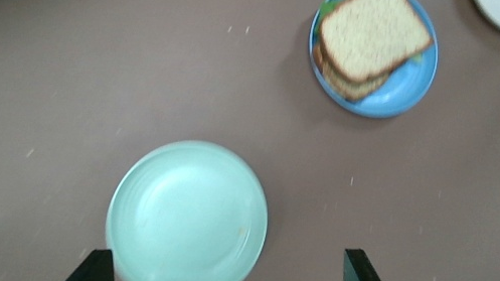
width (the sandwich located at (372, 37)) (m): 0.151
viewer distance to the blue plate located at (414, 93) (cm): 57.7
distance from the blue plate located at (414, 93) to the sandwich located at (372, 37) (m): 0.118
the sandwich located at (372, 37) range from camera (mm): 528
